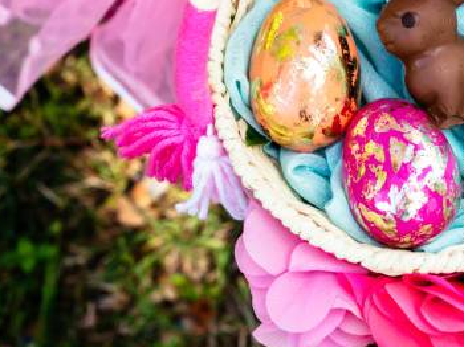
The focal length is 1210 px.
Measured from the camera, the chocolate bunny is 467 millimetres away.
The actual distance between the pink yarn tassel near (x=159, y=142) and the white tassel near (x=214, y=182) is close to 26 millimetres.
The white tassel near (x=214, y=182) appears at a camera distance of 458 millimetres.
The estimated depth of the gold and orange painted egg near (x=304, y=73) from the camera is 455 millimetres.
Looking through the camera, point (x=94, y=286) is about 619 millimetres away.
